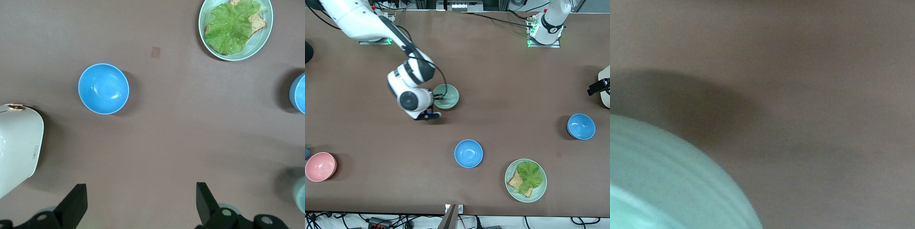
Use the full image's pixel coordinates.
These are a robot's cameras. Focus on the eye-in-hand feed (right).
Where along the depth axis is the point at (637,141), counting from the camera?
About 12.5 cm.
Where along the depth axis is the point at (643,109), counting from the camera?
About 19.8 cm.
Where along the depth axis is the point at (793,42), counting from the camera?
About 16.6 cm.
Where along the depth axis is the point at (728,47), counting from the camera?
About 17.3 cm.
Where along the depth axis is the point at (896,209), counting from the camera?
About 19.6 cm.
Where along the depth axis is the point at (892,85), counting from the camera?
About 16.5 cm.
